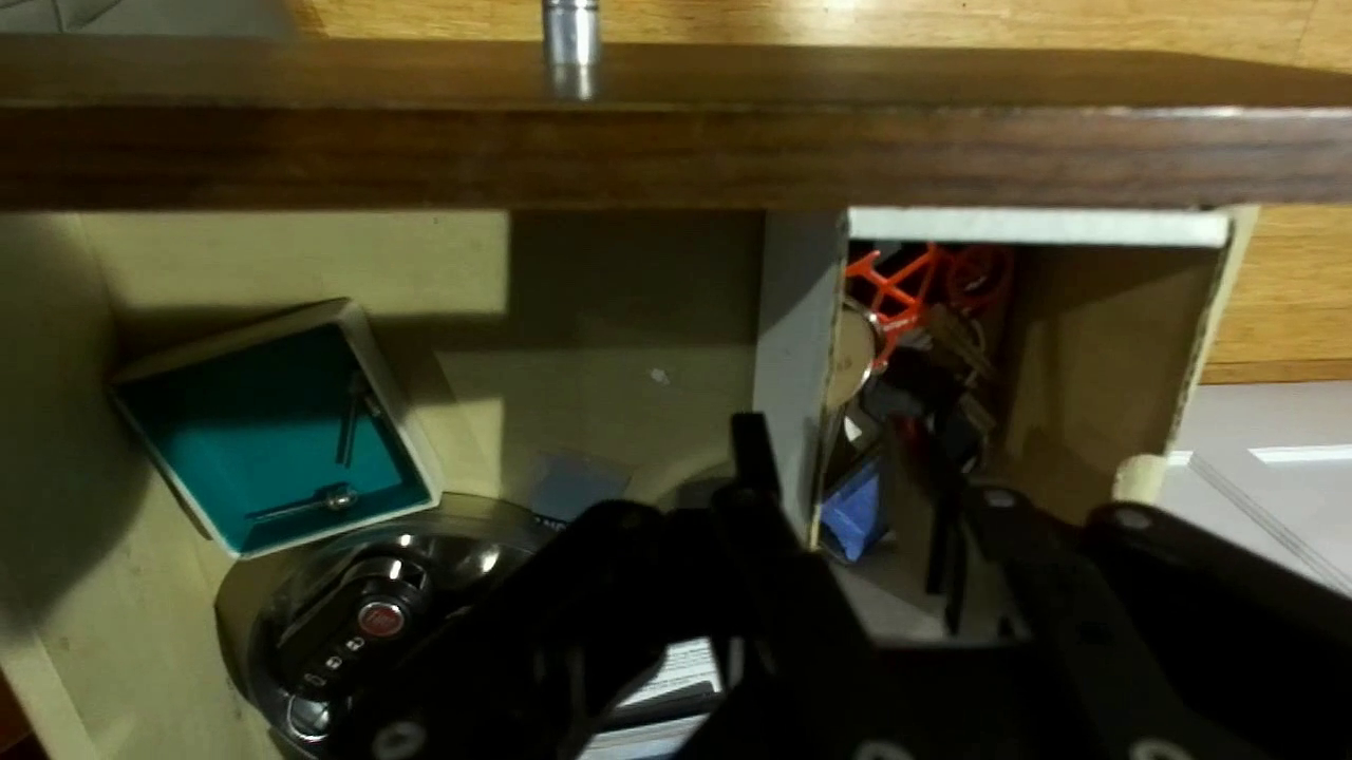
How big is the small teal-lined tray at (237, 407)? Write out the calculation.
Physical span ≈ 7.4 cm
Edge pixels: (162, 471), (397, 398)
Span in pixels = √((397 - 162)² + (471 - 398)²) = 246 px
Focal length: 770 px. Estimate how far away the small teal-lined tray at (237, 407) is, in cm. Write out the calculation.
Distance = focal length · physical span / span in pixels = 770 · 7.4 / 246 = 23.2 cm
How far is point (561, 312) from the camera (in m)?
0.241
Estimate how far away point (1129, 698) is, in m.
0.075
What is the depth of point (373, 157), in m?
0.108
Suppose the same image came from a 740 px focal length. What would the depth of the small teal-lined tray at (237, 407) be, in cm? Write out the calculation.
Distance = focal length · physical span / span in pixels = 740 · 7.4 / 246 = 22.3 cm
